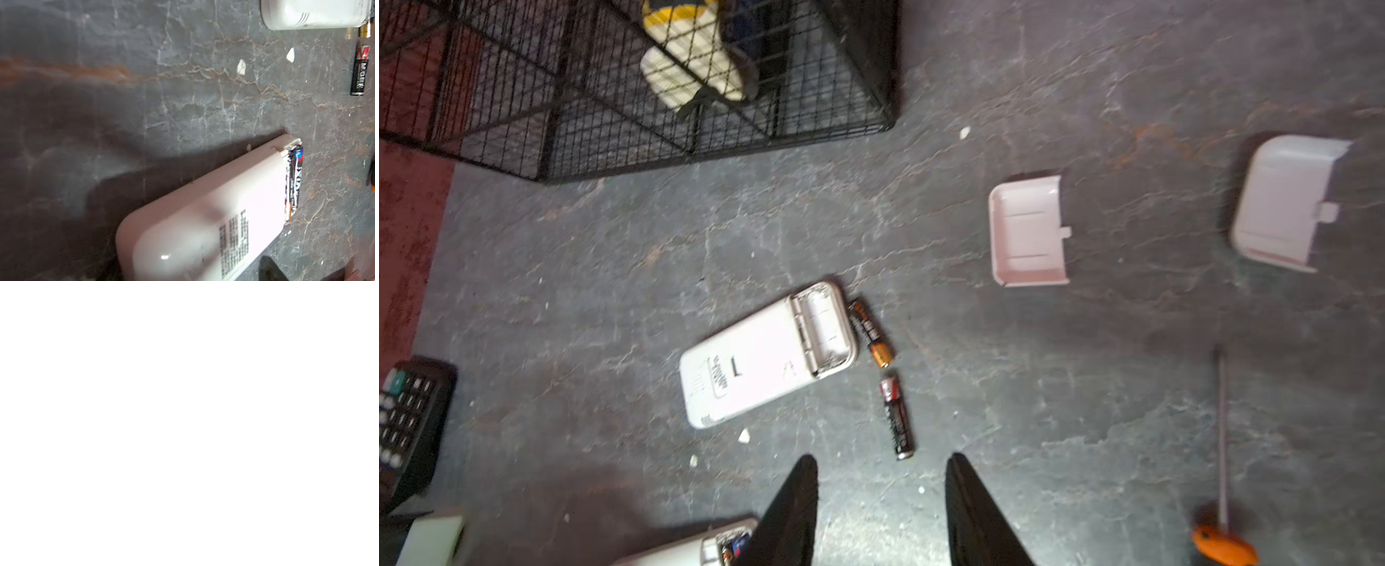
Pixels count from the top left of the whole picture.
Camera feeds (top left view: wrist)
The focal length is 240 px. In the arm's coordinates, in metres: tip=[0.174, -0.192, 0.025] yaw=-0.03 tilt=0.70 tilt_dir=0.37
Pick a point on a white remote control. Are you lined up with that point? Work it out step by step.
White remote control: at (203, 225)
Where the gripper would land if lowered vertically: (188, 272)
Gap right in the image ≈ 0.006 m
Gap up in the image ≈ 0.018 m
Image right, in the arm's axes = (cos(yaw), sin(yaw)) = (cos(-0.03), sin(-0.03)) = (1.000, -0.030)
Image up, in the arm's axes = (-sin(yaw), cos(yaw)) = (0.030, 1.000)
Move = gap right × image right + gap up × image up = 0.006 × (1.000, -0.030) + 0.018 × (0.030, 1.000) = (0.007, 0.018) m
New position = tip + move = (0.174, -0.192) + (0.007, 0.018) = (0.181, -0.174) m
Distance to move = √(0.007² + 0.018²) = 0.019 m
Lined up (within 0.02 m)? 0.019 < 0.02, so yes
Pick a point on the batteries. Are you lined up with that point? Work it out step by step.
Batteries: at (293, 182)
Where the gripper would land if lowered vertically: (188, 272)
Gap right in the image ≈ 0.085 m
Gap up in the image ≈ 0.014 m
Image right, in the arm's axes = (cos(yaw), sin(yaw)) = (cos(-0.03), sin(-0.03)) = (1.000, -0.030)
Image up, in the arm's axes = (-sin(yaw), cos(yaw)) = (0.030, 1.000)
Move = gap right × image right + gap up × image up = 0.085 × (1.000, -0.030) + 0.014 × (0.030, 1.000) = (0.085, 0.011) m
New position = tip + move = (0.174, -0.192) + (0.085, 0.011) = (0.259, -0.181) m
Distance to move = √(0.085² + 0.011²) = 0.086 m
Lined up (within 0.02 m)? 0.086 ≥ 0.02, so no
